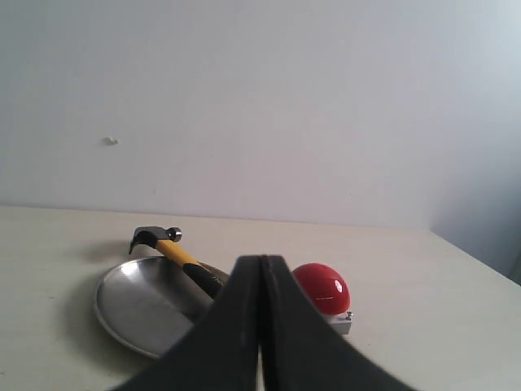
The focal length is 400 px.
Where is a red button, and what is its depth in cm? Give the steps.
Position in the image: (322, 284)
Edges: (308, 264), (343, 311)
Size in pixels = √((343 - 308)² + (311 - 264)²) = 59 px
Physical size ≈ 7.4 cm
Distance from the camera = focal length · physical size / size in pixels = 400 · 7.4 / 59 = 50.2 cm
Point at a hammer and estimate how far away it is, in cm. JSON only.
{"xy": [161, 239], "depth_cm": 57.5}
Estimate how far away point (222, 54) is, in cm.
65.8
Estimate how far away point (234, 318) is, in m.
0.081
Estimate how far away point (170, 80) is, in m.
0.639
